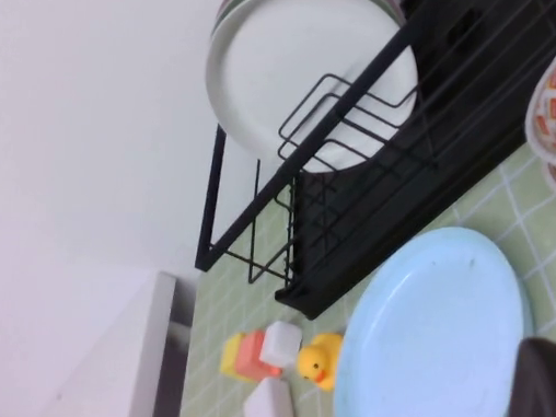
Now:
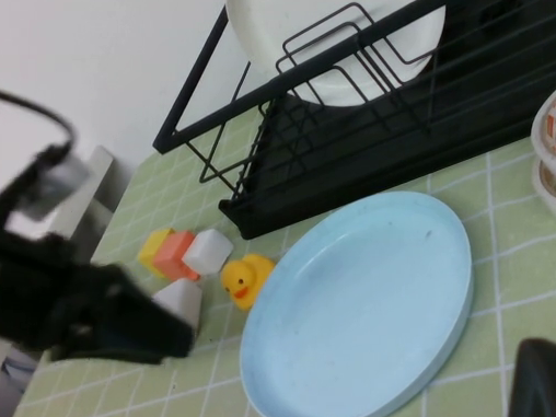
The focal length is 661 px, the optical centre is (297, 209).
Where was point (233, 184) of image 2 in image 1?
[282, 272]
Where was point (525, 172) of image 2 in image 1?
[539, 173]
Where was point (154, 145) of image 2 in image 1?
[196, 266]
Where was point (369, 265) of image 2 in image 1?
[427, 311]
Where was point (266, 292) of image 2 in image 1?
[343, 369]
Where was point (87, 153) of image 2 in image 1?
[151, 283]
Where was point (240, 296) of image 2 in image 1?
[320, 379]
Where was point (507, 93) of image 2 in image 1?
[494, 105]
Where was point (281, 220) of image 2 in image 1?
[335, 292]
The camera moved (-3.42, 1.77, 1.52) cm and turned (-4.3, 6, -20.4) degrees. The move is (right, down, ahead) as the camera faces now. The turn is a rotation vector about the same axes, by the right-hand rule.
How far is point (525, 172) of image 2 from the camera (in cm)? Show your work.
In image 1: (539, 173)
Lens distortion: small
Without the rotation = (539, 173) rotated by (4.3, -6, 20.4) degrees = (471, 198)
Shift in x = 471 - 525 = -54 px
Pixels from centre = 471 - 297 = 174 px
Depth = (focal length * move right - pixels from centre * move ahead) / shift = (661 * (-3.42) - 174 * 1.52) / (-54) = (-2260.62 - 264.48) / (-54) = -2525.1 / (-54) = 46.8 cm
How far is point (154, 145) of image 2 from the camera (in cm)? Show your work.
In image 1: (196, 266)
Lens distortion: small
Without the rotation = (196, 266) rotated by (4.3, -6, 20.4) degrees = (120, 166)
Shift in x = 120 - 154 = -34 px
Pixels from centre = 120 - 297 = -177 px
Depth = (focal length * move right - pixels from centre * move ahead) / shift = (661 * (-3.42) - (-177) * 1.52) / (-34) = (-2260.62 - (-269.04)) / (-34) = -1991.58 / (-34) = 58.6 cm
